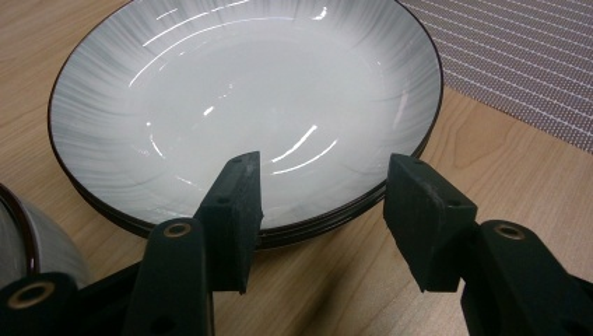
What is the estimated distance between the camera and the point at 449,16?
0.222 m

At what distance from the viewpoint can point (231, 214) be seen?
0.234 feet

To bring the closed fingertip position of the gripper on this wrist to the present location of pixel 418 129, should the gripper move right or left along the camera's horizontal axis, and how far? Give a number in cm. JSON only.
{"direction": "right", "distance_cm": 4.1}

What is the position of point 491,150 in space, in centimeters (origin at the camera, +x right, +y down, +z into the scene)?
(10.2, -1.0, 15.9)

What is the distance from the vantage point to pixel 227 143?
153 mm

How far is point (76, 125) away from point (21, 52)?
0.147 metres

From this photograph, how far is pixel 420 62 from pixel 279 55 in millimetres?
82

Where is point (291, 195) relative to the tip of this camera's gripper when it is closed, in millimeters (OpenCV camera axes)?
(-12, 4, 19)

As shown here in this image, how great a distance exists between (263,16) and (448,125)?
13.4 centimetres

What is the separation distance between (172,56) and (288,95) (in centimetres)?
7.8

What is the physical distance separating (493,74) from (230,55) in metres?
0.164

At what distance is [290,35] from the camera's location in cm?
19.3

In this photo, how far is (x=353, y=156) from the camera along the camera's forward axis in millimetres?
140

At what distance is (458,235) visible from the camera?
69mm

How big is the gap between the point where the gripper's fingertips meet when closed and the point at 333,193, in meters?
0.013

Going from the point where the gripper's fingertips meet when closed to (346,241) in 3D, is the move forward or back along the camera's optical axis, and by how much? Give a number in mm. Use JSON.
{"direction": "forward", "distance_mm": 22}

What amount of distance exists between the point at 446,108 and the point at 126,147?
0.172 meters

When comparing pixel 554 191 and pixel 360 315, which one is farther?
pixel 554 191

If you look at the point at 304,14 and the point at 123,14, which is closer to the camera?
the point at 123,14

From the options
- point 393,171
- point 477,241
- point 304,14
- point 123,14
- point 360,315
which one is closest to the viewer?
point 477,241

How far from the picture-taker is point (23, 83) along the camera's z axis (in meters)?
0.201

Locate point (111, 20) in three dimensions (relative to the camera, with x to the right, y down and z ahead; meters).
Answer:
(-0.103, -0.082, 0.167)

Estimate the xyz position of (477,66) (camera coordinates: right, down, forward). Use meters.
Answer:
(0.115, -0.065, 0.192)

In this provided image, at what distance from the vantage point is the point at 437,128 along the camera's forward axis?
168 mm

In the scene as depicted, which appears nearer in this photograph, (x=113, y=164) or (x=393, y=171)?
(x=393, y=171)

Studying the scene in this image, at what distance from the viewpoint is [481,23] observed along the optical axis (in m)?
0.216

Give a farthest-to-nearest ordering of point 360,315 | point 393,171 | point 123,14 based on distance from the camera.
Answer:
1. point 123,14
2. point 360,315
3. point 393,171
